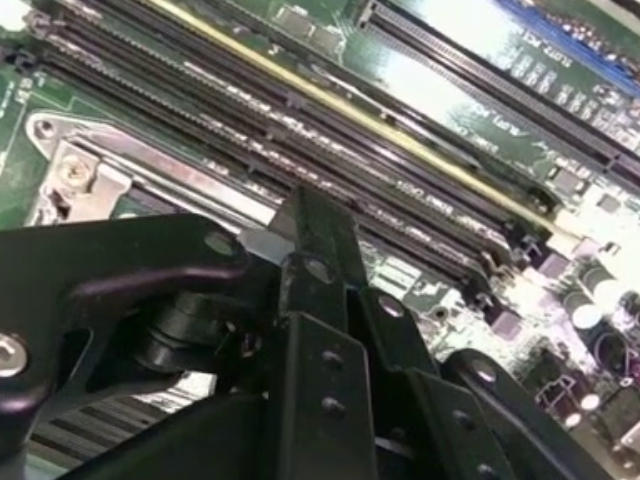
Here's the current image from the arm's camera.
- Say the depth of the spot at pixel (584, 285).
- 20.3 centimeters
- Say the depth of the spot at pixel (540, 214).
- 17.2 centimeters
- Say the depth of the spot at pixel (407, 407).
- 10.1 centimeters
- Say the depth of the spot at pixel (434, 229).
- 18.9 centimeters
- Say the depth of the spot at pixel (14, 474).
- 7.0 centimeters
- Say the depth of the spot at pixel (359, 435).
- 8.3 centimeters
